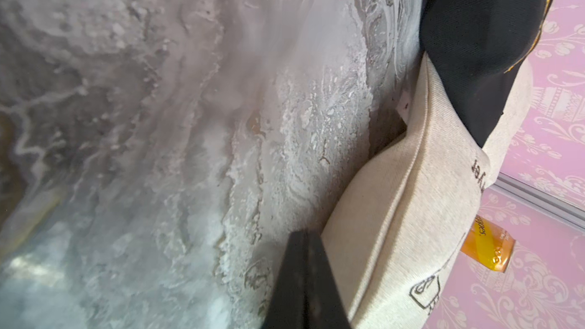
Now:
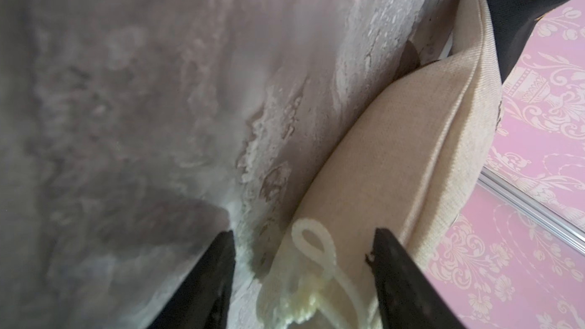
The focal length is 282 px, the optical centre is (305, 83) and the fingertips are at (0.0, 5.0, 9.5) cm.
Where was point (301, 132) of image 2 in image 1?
[270, 233]
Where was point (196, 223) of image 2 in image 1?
[191, 319]
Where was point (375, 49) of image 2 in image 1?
[329, 151]
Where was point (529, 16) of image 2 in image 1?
[477, 86]
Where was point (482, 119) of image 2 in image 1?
[435, 193]
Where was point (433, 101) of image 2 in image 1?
[381, 188]
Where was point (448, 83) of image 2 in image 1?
[394, 170]
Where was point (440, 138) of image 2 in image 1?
[382, 223]
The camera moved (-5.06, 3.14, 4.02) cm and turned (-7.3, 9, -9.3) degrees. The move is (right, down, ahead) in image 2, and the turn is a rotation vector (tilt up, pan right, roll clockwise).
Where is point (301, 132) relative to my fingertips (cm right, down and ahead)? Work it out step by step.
Same point in image 1: (270, 233)
Lens distortion: small
Corrected for the turn = (270, 233) rotated by (7.3, -9, 9.3) degrees = (206, 184)
Disparity in x = 206 - 301 = -95 px
Pixels from centre = 206 - 305 = -99 px
Depth = (focal length * move right - pixels from centre * move ahead) / disparity = (282 * (-5.06) - (-99) * 4.02) / (-95) = (-1426.92 - (-397.98)) / (-95) = -1028.94 / (-95) = 10.8 cm
Right of the camera: about -0.2 cm
Down from the camera: about 1.7 cm
Offset = (right, down, depth) - fingertips = (-0.2, 1.7, 10.8) - (0.0, 5.0, 9.5) = (-0.2, -3.3, 1.3) cm
If I closed now, would that point be between the fingertips? no
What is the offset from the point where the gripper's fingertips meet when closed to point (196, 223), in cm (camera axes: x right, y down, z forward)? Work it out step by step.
Same point in image 1: (191, 319)
Lens distortion: small
Corrected for the turn = (191, 319) rotated by (7.3, -9, 9.3) degrees = (114, 256)
Disparity in x = 114 - 196 = -82 px
Pixels from centre = 114 - 305 = -191 px
Depth = (focal length * move right - pixels from centre * move ahead) / disparity = (282 * (-5.06) - (-191) * 4.02) / (-82) = (-1426.92 - (-767.82)) / (-82) = -659.1 / (-82) = 8.0 cm
Right of the camera: about -3.1 cm
Down from the camera: about 3.7 cm
Offset = (right, down, depth) - fingertips = (-3.1, 3.7, 8.0) - (0.0, 5.0, 9.5) = (-3.1, -1.3, -1.5) cm
If I closed now, would that point be between the fingertips? no
